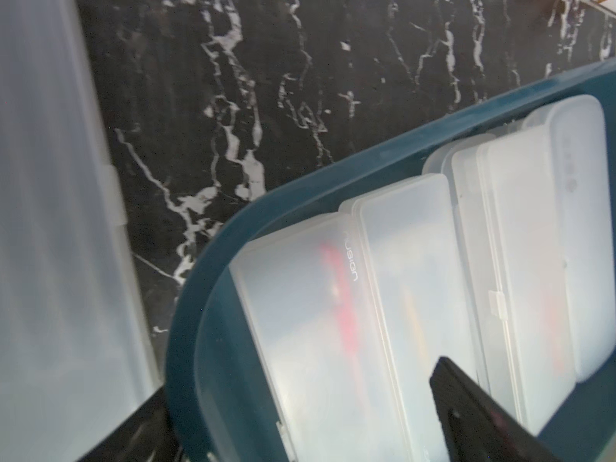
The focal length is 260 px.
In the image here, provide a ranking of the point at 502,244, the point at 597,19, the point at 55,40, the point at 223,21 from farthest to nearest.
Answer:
the point at 597,19 > the point at 502,244 > the point at 223,21 > the point at 55,40

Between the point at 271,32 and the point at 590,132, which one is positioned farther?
the point at 590,132

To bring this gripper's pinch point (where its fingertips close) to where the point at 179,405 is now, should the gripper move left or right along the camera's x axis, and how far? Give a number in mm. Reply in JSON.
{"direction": "left", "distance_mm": 41}

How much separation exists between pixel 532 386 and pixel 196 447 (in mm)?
223

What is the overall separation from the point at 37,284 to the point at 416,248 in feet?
0.605

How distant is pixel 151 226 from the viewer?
0.434ft

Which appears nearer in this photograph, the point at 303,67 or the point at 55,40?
the point at 55,40

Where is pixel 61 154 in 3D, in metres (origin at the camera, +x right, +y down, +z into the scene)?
(-0.108, -0.031, 0.119)

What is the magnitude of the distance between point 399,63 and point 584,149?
146mm

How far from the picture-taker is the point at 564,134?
166mm

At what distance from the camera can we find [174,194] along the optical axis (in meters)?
0.135

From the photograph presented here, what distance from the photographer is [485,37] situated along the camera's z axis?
201 mm

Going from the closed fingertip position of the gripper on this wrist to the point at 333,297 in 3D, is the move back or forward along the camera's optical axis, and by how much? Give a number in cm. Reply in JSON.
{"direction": "forward", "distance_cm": 4.0}

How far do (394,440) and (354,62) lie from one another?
0.223 metres

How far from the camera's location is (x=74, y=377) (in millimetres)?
126

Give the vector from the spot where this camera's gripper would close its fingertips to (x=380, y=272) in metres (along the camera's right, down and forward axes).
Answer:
(0.035, -0.026, 0.048)

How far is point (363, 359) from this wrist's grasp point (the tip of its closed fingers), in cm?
5.9

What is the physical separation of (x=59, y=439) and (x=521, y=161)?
0.281m

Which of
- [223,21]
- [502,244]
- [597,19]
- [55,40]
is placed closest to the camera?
[55,40]

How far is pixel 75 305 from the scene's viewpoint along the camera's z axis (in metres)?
0.124

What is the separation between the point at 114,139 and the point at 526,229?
0.783 ft

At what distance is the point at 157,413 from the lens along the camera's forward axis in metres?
0.070

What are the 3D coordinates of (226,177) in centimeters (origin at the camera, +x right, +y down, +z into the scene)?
(-4.4, -2.7, 14.3)

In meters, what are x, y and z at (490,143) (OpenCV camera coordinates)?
(0.108, -0.049, 0.146)

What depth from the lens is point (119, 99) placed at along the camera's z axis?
4.87 inches

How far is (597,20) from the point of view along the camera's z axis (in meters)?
0.258

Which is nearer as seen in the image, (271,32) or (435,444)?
(271,32)
